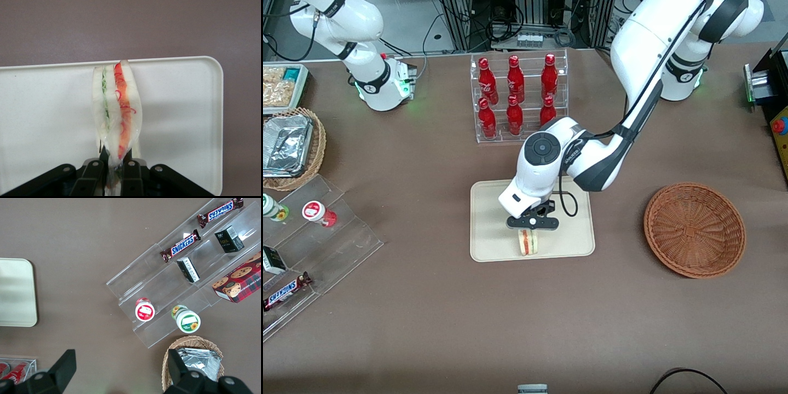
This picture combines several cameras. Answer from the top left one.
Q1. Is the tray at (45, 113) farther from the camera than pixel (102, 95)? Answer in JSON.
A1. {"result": true}

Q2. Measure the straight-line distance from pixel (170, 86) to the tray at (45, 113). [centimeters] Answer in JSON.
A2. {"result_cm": 20.4}

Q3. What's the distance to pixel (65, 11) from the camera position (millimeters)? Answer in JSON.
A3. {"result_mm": 242}

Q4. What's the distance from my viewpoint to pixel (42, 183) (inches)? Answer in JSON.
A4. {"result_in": 3.7}

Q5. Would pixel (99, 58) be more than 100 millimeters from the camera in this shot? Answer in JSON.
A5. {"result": true}

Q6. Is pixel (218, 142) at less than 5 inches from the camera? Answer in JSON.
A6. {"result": false}

